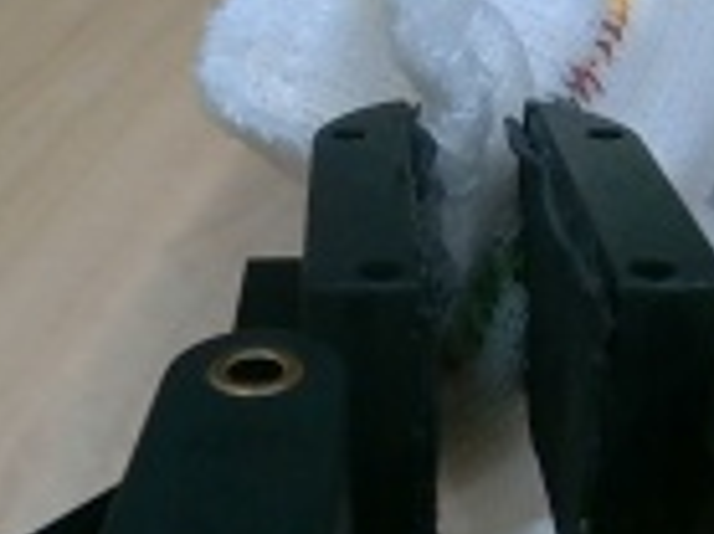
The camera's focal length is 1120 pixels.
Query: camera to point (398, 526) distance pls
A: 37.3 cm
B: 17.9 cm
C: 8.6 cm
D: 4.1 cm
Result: C
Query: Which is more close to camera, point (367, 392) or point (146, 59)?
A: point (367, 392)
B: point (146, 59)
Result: A
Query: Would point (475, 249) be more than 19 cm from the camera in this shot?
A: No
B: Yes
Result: A
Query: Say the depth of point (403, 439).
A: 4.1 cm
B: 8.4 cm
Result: B
